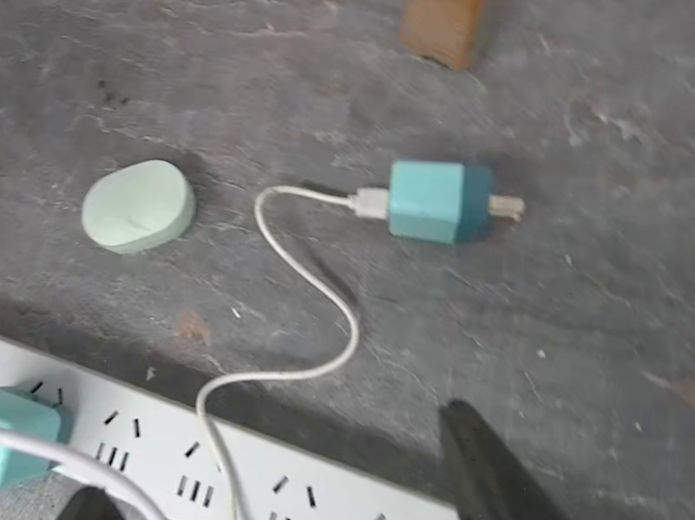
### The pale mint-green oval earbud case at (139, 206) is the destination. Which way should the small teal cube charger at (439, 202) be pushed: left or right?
left

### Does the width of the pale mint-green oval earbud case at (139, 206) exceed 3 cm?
yep

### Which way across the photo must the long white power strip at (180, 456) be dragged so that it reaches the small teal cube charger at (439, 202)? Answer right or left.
right

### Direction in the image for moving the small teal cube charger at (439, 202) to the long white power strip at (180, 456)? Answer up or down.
down

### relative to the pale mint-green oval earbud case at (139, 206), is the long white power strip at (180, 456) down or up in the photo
down

